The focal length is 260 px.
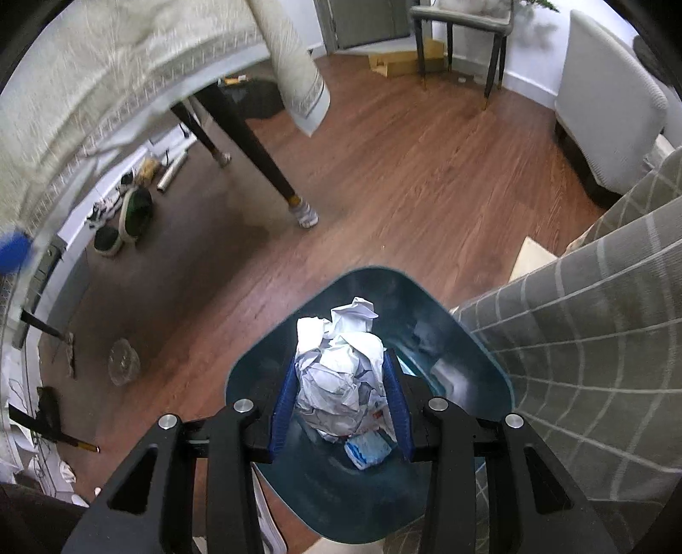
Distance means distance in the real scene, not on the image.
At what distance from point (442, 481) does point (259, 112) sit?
132.9 centimetres

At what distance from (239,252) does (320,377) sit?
627 mm

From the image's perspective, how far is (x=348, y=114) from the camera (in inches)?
34.60

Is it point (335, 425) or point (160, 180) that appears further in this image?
point (160, 180)

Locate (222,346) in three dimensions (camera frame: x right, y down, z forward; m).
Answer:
(-0.274, 0.138, 0.553)

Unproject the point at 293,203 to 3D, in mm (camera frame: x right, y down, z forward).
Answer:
(-111, -196, 586)

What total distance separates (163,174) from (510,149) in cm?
148.6

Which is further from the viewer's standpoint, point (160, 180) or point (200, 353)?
point (160, 180)

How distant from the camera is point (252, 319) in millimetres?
569

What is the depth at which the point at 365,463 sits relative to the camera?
35.7cm

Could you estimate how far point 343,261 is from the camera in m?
0.593

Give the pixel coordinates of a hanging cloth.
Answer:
[107, 77]

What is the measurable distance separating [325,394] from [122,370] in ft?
2.665

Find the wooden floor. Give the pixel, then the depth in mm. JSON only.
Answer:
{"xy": [384, 179], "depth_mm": 684}

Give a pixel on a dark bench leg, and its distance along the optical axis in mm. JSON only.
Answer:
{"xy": [252, 149], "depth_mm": 431}

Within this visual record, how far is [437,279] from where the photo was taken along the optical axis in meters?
0.537

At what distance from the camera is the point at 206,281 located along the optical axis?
640mm

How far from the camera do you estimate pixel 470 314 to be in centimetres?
26.2

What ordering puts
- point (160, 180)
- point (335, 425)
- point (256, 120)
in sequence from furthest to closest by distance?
point (256, 120) → point (160, 180) → point (335, 425)

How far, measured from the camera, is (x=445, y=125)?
0.769 meters
